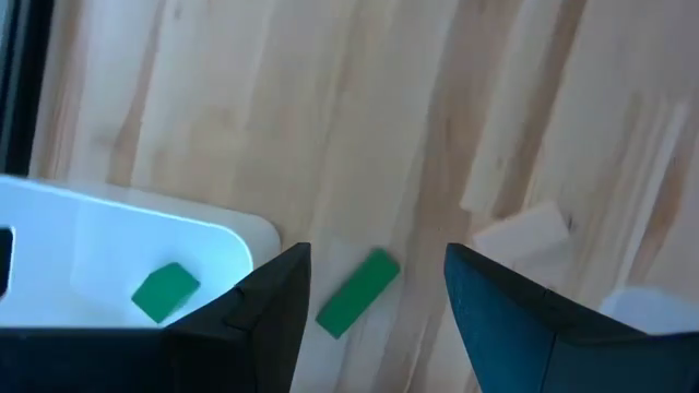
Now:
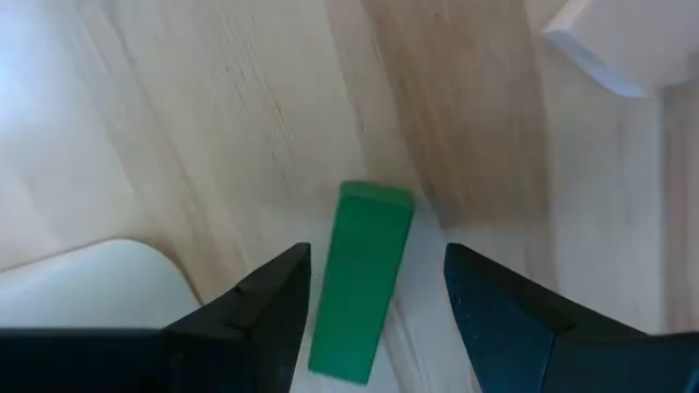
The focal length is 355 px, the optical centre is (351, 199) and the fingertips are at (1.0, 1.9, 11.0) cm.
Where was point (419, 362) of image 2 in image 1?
[361, 345]
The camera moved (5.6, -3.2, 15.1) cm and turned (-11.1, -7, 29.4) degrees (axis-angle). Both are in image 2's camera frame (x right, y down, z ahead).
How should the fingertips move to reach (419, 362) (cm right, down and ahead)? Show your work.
Same point in image 1: (361, 345)
Lens distortion: small
Corrected for the turn = (361, 345) rotated by (11.1, 7, -29.4) degrees = (453, 241)
Disparity in y = 241 − 362 = -121 px
Pixels from centre = 241 − 199 = 42 px
Depth = (focal length × move down − pixels from centre × move ahead) / disparity = (355 × (-3.2) − 42 × 15.1) / (-121) = (-1136 − 634.2) / (-121) = -1770.2 / (-121) = 14.6 cm
Right of the camera = (x − centre x) × depth / focal length = (419 − 351) × 14.6 / 355 = 2.8 cm
Down from the camera = (y − centre y) × depth / focal length = (362 − 199) × 14.6 / 355 = 6.7 cm
Offset = (right, down, depth) − fingertips = (2.8, 6.7, 14.6) − (1.0, 1.9, 11.0) = (1.8, 4.8, 3.6) cm
If I closed now, would that point be between the fingertips? no
